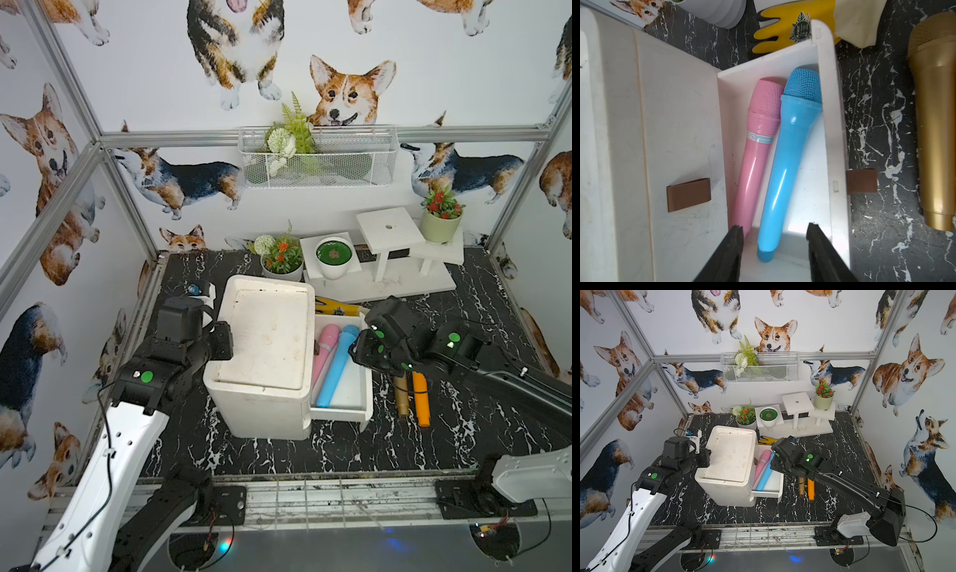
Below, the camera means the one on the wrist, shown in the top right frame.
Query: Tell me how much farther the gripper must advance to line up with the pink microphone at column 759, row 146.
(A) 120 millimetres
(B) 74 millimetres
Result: (A)
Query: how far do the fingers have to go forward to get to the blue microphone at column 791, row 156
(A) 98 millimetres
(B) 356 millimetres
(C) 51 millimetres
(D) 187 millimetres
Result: (A)
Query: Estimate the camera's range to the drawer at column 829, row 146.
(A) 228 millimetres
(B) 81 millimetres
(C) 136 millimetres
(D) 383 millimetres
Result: (C)
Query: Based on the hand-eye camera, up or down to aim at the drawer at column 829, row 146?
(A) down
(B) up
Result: (B)
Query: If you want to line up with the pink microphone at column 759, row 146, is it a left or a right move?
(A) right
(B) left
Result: (B)
